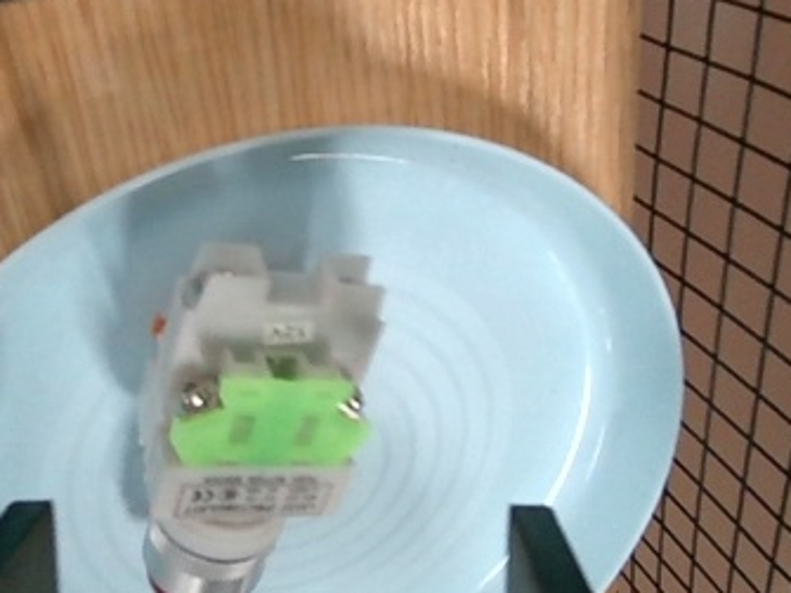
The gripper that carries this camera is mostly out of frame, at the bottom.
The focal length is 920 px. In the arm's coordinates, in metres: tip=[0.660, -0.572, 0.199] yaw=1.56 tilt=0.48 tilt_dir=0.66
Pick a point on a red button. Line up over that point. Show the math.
Red button: pixel (263, 414)
Going straight down, the gripper lands at: (259, 510)
Gap right in the image ≈ 0.002 m
Gap up in the image ≈ 0.024 m
Image right, in the arm's axes = (cos(yaw), sin(yaw)) = (cos(1.56), sin(1.56)) = (0.011, 1.000)
Image up, in the arm's axes = (-sin(yaw), cos(yaw)) = (-1.000, 0.011)
Move = gap right × image right + gap up × image up = 0.002 × (0.011, 1.000) + 0.024 × (-1.000, 0.011) = (-0.024, 0.002) m
Target = tip + move = (0.660, -0.572) + (-0.024, 0.002) = (0.636, -0.570) m
Distance to move = √((-0.024)² + 0.002²) = 0.024 m
Already lined up (within 0.02 m)? 0.024 ≥ 0.02, so no
